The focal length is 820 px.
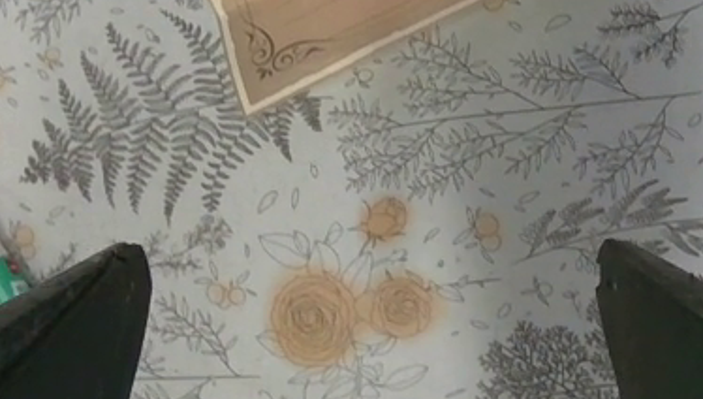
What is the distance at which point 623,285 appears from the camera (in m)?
0.135

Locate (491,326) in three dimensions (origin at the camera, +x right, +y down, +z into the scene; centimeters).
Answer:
(6.1, 5.5, 35.4)

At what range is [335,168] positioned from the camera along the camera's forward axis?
0.370m

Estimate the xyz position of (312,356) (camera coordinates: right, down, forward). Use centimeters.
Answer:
(-1.7, 7.1, 37.3)

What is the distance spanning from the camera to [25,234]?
0.409m

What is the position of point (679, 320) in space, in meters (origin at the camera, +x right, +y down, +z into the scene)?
(0.045, 0.016, 0.110)

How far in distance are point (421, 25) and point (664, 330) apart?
0.240 m

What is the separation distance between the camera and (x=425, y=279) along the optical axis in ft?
1.182

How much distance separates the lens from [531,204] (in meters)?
0.349

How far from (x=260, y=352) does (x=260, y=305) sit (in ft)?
0.071

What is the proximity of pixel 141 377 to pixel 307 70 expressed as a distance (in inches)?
6.59

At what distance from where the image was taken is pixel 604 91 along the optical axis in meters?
0.341

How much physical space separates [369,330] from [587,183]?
11.5 cm

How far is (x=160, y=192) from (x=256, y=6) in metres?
0.099

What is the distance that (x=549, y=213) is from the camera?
1.139 ft

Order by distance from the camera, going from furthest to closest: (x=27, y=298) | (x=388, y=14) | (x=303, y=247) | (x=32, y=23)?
(x=32, y=23) > (x=303, y=247) > (x=388, y=14) > (x=27, y=298)

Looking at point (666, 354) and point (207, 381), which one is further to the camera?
point (207, 381)

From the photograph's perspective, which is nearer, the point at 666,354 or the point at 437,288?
the point at 666,354

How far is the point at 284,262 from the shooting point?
1.234 ft

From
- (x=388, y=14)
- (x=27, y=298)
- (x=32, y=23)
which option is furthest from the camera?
(x=32, y=23)

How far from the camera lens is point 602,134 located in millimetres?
342

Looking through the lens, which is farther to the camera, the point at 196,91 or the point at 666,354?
the point at 196,91

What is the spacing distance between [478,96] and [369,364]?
12.8 cm
